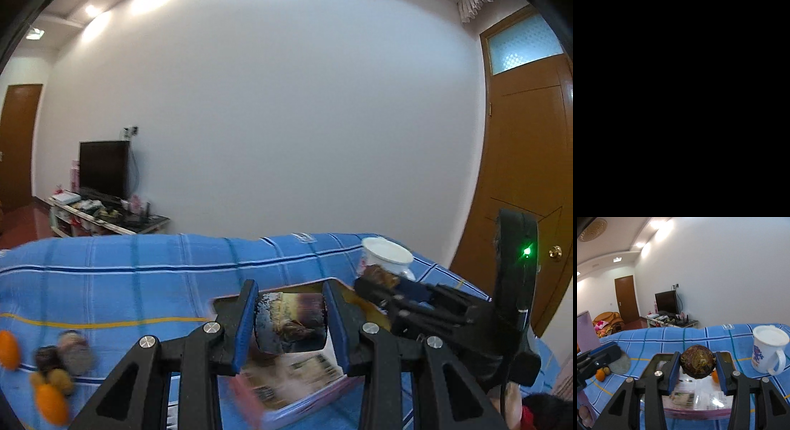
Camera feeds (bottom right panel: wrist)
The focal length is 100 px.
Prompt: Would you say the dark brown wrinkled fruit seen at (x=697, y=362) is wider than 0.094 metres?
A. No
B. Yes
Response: A

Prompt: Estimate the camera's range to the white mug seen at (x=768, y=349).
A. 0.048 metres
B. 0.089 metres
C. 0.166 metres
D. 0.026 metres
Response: C

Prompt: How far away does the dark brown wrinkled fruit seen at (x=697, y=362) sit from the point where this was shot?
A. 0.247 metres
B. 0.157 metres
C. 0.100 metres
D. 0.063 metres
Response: C

